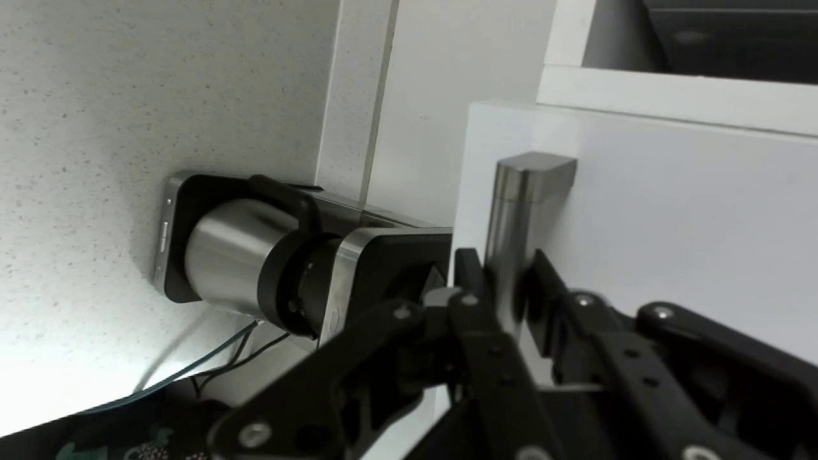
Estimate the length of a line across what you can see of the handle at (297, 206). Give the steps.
Physical span: about 10.4 cm
Edge pixels: (260, 174), (321, 227)
Span in the image = sqrt((321 - 260)^2 + (227 - 174)^2) = 81 px
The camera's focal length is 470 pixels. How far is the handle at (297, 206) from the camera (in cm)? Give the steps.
Depth = focal length * physical span / span in the image = 470 * 10.4 / 81 = 60.3 cm
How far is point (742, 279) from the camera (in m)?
0.188
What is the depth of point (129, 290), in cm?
60.4
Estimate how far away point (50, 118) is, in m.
0.487
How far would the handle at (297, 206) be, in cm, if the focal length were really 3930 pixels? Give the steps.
Depth = focal length * physical span / span in the image = 3930 * 10.4 / 81 = 504.6 cm
